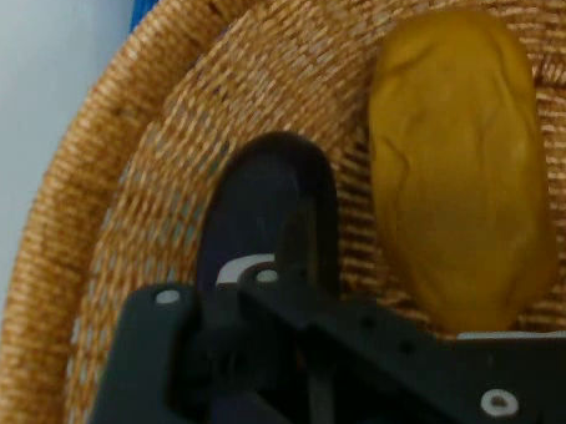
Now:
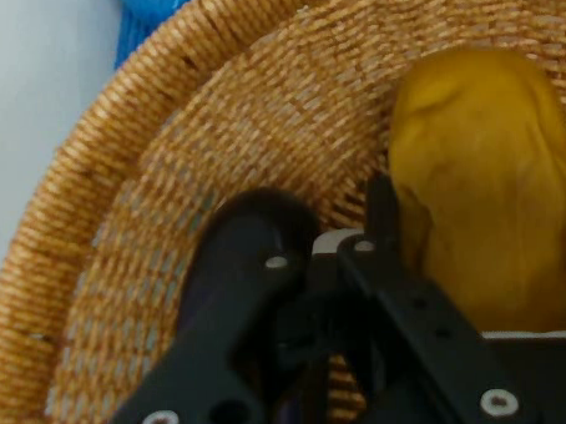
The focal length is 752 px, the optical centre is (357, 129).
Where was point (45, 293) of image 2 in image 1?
[75, 225]
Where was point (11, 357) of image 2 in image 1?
[42, 283]
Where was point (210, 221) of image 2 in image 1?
[229, 162]
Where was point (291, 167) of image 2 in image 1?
[303, 118]
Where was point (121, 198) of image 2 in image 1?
[146, 139]
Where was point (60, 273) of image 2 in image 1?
[89, 207]
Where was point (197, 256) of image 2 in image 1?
[218, 193]
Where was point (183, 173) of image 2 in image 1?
[204, 119]
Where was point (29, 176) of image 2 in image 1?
[48, 140]
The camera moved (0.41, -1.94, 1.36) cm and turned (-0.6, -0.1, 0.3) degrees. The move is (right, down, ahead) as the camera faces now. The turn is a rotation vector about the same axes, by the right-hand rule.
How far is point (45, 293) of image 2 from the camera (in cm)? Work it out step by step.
Match in image 1: (75, 225)
Lens distortion: small
With the camera's turn undone = (75, 225) rotated by (0.6, 0.1, -0.3) degrees = (77, 218)
Disparity in y = 218 - 293 = -75 px
Pixels from centre = 218 - 129 = 89 px
Depth = (focal length · move down - pixels from centre · move ahead) / disparity = (752 · (-1.94) - 89 · 1.36) / (-75) = (-1458.88 - 121.04) / (-75) = -1579.92 / (-75) = 21.1 cm
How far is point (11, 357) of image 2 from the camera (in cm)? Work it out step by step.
Match in image 1: (42, 283)
Lens distortion: small
With the camera's turn undone = (42, 283) rotated by (0.6, 0.1, -0.3) degrees = (45, 276)
Disparity in y = 276 - 357 = -81 px
Pixels from centre = 276 - 129 = 147 px
Depth = (focal length · move down - pixels from centre · move ahead) / disparity = (752 · (-1.94) - 147 · 1.36) / (-81) = (-1458.88 - 199.92) / (-81) = -1658.8 / (-81) = 20.5 cm
